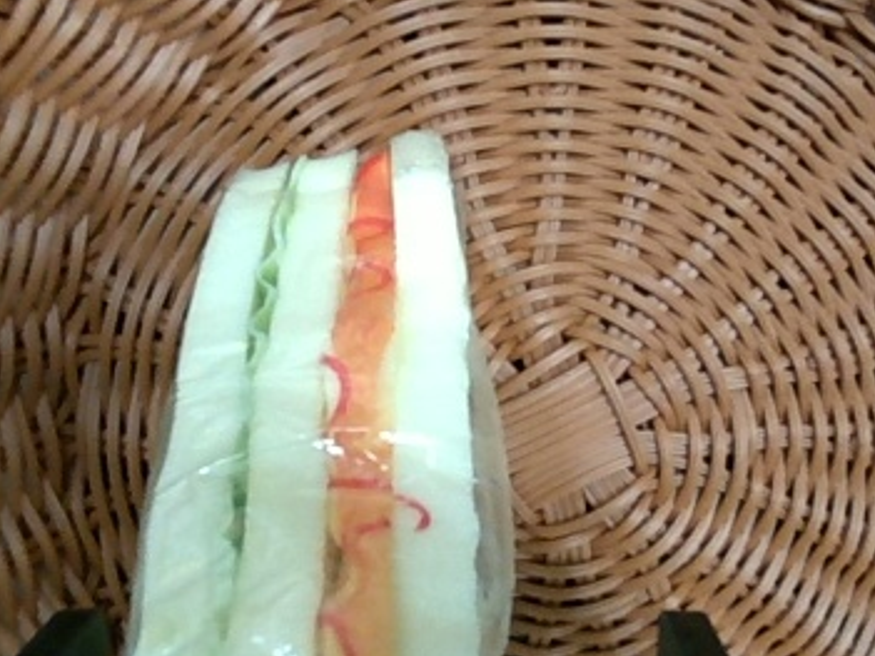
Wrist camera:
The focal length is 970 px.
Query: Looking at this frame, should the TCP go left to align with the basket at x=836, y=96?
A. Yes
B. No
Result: B. No
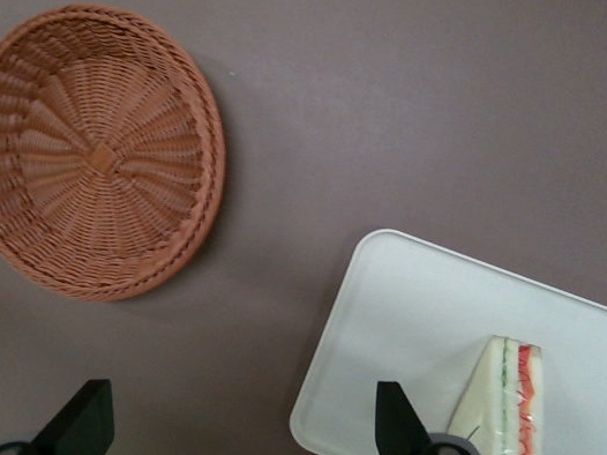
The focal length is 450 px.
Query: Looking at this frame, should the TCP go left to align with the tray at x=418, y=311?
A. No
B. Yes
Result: A. No
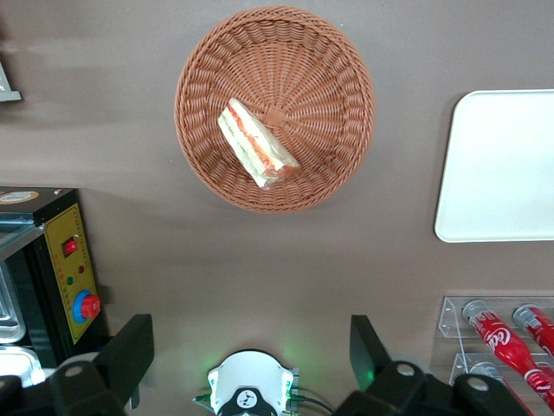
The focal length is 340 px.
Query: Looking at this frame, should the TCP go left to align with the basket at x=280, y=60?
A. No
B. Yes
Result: A. No
